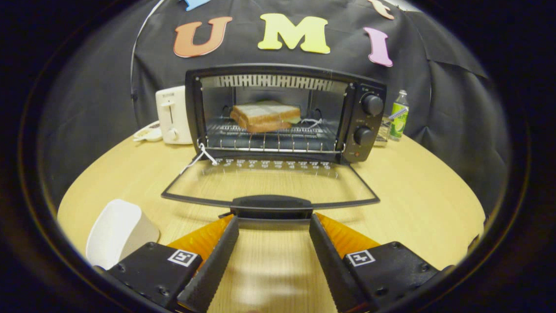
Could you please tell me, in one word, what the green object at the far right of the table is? Bottle
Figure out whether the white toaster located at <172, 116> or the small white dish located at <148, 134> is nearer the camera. the white toaster
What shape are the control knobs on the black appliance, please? The control knobs are round.
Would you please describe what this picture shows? A robot gripper faces an open black appliance with food inside on a light wooden table, with other items nearby and colourful letters on a dark backdrop.
